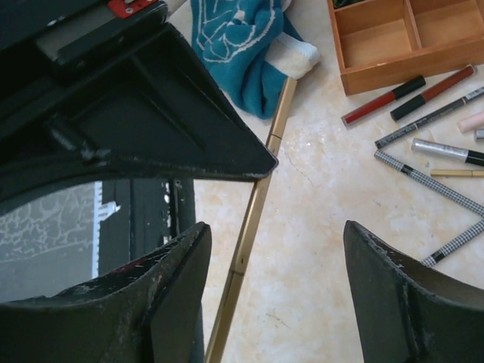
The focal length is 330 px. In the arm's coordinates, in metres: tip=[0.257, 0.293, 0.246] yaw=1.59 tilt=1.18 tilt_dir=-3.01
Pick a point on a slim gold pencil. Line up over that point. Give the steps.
Slim gold pencil: at (260, 188)
Where the gripper would land: (336, 262)
Offset right in the image ≈ -0.012 m
Offset up in the image ≈ 0.022 m
Image right, in the arm's axes = (cos(yaw), sin(yaw)) = (cos(1.59), sin(1.59)) = (-0.019, 1.000)
Image up, in the arm's axes = (-sin(yaw), cos(yaw)) = (-1.000, -0.019)
Move = offset right × image right + offset up × image up = -0.012 × (-0.019, 1.000) + 0.022 × (-1.000, -0.019) = (-0.022, -0.012) m
Target = tip + move = (0.257, 0.293) + (-0.022, -0.012) = (0.235, 0.281) m
Length of the move = √((-0.022)² + (-0.012)²) = 0.025 m
Lined up before moving (within 0.02 m)? 0.025 ≥ 0.02, so no
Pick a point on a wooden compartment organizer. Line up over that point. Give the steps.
Wooden compartment organizer: at (404, 39)
Where the gripper would land: (336, 262)
Offset right in the image ≈ 0.098 m
Offset up in the image ≈ 0.266 m
Image right, in the arm's axes = (cos(yaw), sin(yaw)) = (cos(1.59), sin(1.59)) = (-0.019, 1.000)
Image up, in the arm's axes = (-sin(yaw), cos(yaw)) = (-1.000, -0.019)
Move = offset right × image right + offset up × image up = 0.098 × (-0.019, 1.000) + 0.266 × (-1.000, -0.019) = (-0.268, 0.093) m
Target = tip + move = (0.257, 0.293) + (-0.268, 0.093) = (-0.011, 0.386) m
Length of the move = √((-0.268)² + 0.093²) = 0.284 m
Lined up before moving (within 0.02 m)? 0.284 ≥ 0.02, so no
